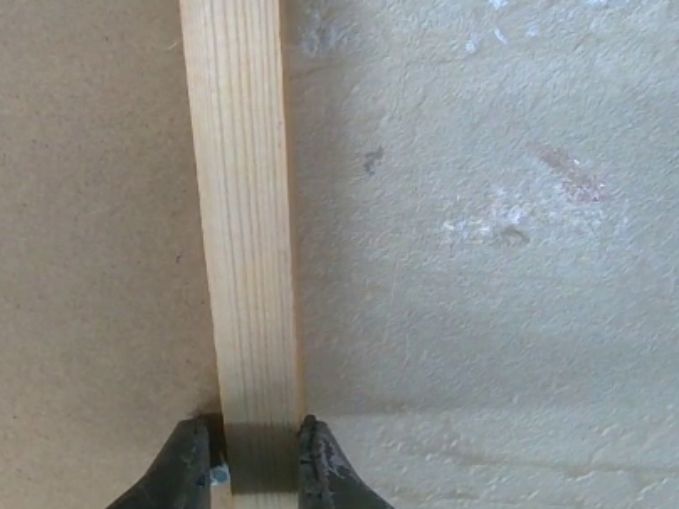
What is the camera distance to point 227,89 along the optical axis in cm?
11.6

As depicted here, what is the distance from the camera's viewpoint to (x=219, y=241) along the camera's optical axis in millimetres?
124

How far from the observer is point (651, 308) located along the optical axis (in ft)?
0.49

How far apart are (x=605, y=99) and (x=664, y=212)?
25 mm

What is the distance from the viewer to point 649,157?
13.8cm

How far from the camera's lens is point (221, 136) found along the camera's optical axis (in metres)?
0.12

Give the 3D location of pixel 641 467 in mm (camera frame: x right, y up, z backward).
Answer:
(66, -47, -165)

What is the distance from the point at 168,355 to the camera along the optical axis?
0.481 ft

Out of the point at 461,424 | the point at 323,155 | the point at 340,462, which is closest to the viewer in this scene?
the point at 340,462

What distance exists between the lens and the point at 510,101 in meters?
0.13

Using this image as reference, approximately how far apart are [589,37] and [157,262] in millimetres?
86

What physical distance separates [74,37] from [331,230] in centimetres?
5.7

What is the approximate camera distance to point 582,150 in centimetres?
13.7

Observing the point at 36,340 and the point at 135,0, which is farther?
the point at 36,340

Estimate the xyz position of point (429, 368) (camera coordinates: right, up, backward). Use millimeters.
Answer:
(18, -24, -153)

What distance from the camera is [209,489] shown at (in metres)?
0.10

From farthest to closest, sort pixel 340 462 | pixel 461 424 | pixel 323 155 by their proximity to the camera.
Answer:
pixel 461 424 > pixel 323 155 > pixel 340 462

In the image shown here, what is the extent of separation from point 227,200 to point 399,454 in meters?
0.07

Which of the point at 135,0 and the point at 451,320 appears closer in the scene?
the point at 135,0

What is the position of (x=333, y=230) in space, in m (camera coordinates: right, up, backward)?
(-0.002, 0.004, -0.141)

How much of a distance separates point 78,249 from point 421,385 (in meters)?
0.07
